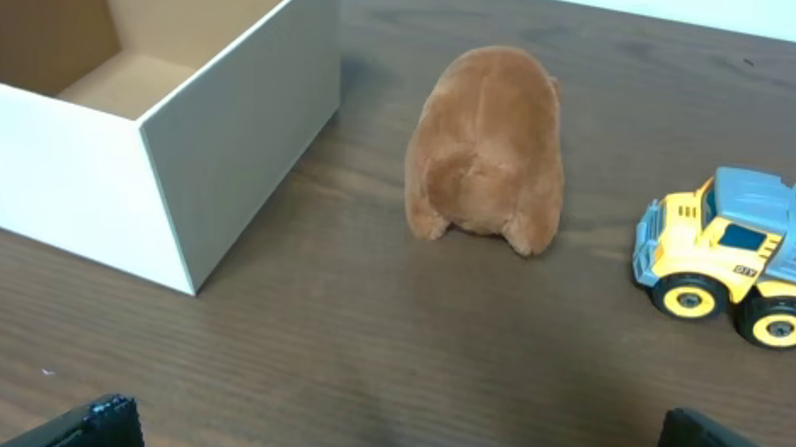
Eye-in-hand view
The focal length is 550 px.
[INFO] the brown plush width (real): 77 mm
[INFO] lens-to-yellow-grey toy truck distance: 243 mm
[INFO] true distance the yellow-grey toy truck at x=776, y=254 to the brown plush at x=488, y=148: 136 mm
